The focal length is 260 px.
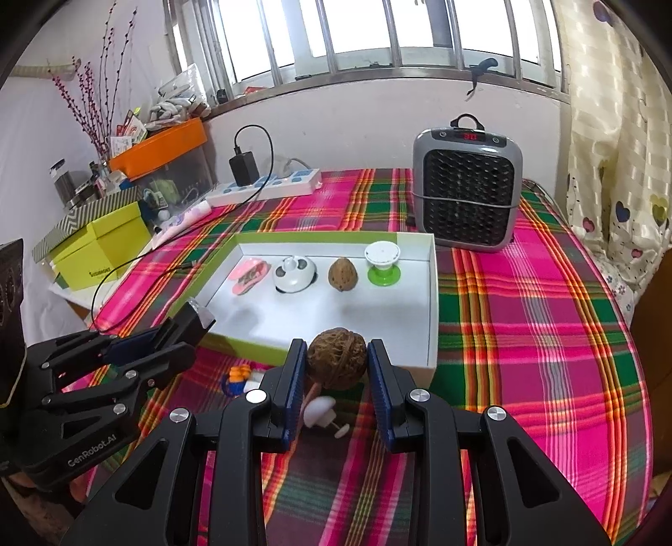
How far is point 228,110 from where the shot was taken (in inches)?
20.45

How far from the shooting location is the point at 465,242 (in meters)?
0.249

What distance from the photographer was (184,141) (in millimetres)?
470

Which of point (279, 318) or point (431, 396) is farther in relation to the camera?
point (279, 318)

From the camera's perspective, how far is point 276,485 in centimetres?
13.0

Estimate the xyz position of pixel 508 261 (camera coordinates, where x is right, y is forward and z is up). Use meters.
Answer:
(0.196, 0.243, 0.023)

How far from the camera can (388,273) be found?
0.245 meters

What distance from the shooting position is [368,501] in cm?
11.6

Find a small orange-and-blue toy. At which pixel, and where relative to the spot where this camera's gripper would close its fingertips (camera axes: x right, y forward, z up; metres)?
(235, 377), offset (-0.076, 0.048, -0.037)

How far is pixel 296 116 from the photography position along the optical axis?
50.8cm

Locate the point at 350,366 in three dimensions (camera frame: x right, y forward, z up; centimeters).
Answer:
(0.7, 10.7, -3.7)

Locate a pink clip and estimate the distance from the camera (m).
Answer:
(249, 273), 0.268 m

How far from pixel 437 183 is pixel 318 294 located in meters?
0.162

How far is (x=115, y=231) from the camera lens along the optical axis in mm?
365

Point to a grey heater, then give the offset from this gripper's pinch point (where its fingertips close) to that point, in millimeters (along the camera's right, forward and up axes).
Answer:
[466,189], offset (126, 86, 126)

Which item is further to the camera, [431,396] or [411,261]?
[411,261]

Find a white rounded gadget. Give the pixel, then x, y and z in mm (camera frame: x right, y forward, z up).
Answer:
(294, 273), at (-40, 257, 8)

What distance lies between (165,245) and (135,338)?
35.9 cm

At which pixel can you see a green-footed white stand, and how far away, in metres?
[382, 263], 0.226 metres

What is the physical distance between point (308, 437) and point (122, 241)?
507 millimetres

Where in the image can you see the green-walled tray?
[433, 294]

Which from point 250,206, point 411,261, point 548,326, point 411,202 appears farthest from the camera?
point 250,206

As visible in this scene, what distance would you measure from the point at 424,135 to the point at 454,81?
34.9 cm
